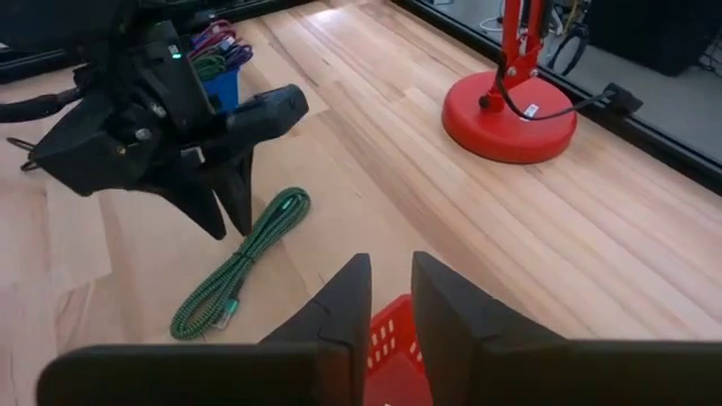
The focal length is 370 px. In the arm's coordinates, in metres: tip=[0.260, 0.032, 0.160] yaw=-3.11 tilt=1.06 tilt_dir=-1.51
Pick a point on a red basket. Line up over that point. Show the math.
Red basket: pixel (397, 385)
Going straight down, the gripper lands at: (386, 402)
Offset right in the picture ≈ 0.008 m
Offset up in the picture ≈ 0.010 m
Picture right, in the arm's axes = (cos(yaw), sin(yaw)) = (cos(-3.11), sin(-3.11)) = (-1.000, -0.032)
Picture up, in the arm's axes = (-sin(yaw), cos(yaw)) = (0.032, -1.000)
Move = offset right × picture right + offset up × picture up = 0.008 × (-1.000, -0.032) + 0.010 × (0.032, -1.000) = (-0.008, -0.010) m
Target = tip + move = (0.260, 0.032) + (-0.008, -0.010) = (0.252, 0.022) m
Distance to move = √((-0.008)² + (-0.010)²) = 0.013 m
Lined up to begin with (within 0.02 m)? 0.013 < 0.02, so yes
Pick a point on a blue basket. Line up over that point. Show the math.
Blue basket: pixel (221, 86)
Going straight down, the gripper lands at: (386, 402)
Offset right in the picture ≈ -0.176 m
Offset up in the picture ≈ 0.320 m
Picture right, in the arm's axes = (cos(yaw), sin(yaw)) = (cos(-3.11), sin(-3.11)) = (-1.000, -0.032)
Picture up, in the arm's axes = (-sin(yaw), cos(yaw)) = (0.032, -1.000)
Move = offset right × picture right + offset up × picture up = -0.176 × (-1.000, -0.032) + 0.320 × (0.032, -1.000) = (0.186, -0.314) m
Target = tip + move = (0.260, 0.032) + (0.186, -0.314) = (0.446, -0.282) m
Distance to move = √(0.186² + (-0.314)²) = 0.365 m
Lined up to begin with (within 0.02 m)? 0.365 ≥ 0.02, so no
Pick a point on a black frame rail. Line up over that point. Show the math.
Black frame rail: pixel (690, 162)
Going straight down, the gripper lands at: (386, 402)
Offset right in the picture ≈ 0.319 m
Offset up in the picture ≈ 0.214 m
Picture right, in the arm's axes = (cos(yaw), sin(yaw)) = (cos(-3.11), sin(-3.11)) = (-1.000, -0.032)
Picture up, in the arm's axes = (-sin(yaw), cos(yaw)) = (0.032, -1.000)
Move = offset right × picture right + offset up × picture up = 0.319 × (-1.000, -0.032) + 0.214 × (0.032, -1.000) = (-0.312, -0.224) m
Target = tip + move = (0.260, 0.032) + (-0.312, -0.224) = (-0.052, -0.192) m
Distance to move = √((-0.312)² + (-0.224)²) = 0.384 m
Lined up to begin with (within 0.02 m)? 0.384 ≥ 0.02, so no
